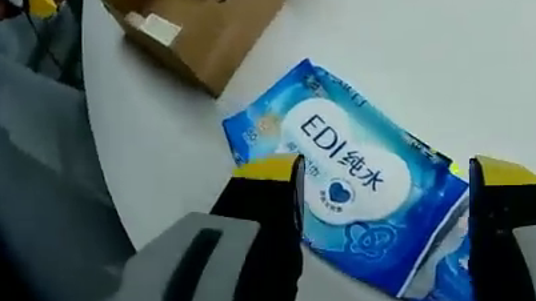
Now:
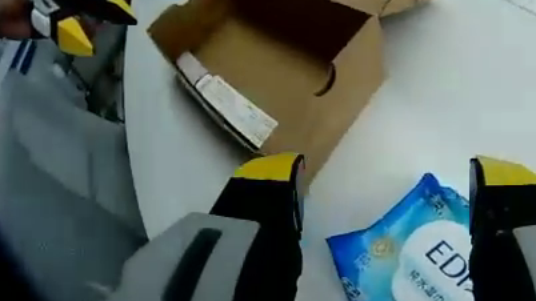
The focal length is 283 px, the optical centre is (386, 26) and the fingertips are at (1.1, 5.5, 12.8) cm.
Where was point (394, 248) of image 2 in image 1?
[277, 125]
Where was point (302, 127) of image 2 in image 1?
[205, 26]
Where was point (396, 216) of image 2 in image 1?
[276, 93]
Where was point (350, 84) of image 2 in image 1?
out of view
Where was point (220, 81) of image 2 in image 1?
[153, 16]
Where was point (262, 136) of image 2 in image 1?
[172, 37]
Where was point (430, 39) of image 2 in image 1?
out of view
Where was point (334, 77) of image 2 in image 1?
out of view
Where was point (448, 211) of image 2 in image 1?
[324, 91]
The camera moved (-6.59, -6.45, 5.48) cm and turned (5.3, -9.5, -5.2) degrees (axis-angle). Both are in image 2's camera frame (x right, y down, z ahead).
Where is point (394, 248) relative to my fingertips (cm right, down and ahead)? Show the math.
Match in image 1: (277, 125)
Lens distortion: too large to triangulate
Depth by eye ≈ 15.2 cm
Right of the camera ≈ 0.5 cm
Down from the camera ≈ 15.4 cm
From the fingertips = (right, down, depth) - fingertips = (0.5, 15.4, 15.2) - (1.1, 5.5, 12.8) = (-0.6, 9.9, 2.4) cm
Between the fingers? no
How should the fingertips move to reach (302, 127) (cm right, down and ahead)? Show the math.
Match in image 1: (205, 26)
Lens distortion: too large to triangulate
Depth by eye ≈ 19.4 cm
Right of the camera ≈ -6.2 cm
Down from the camera ≈ 7.4 cm
From the fingertips = (right, down, depth) - fingertips = (-6.2, 7.4, 19.4) - (1.1, 5.5, 12.8) = (-7.3, 1.9, 6.6) cm
Between the fingers? no
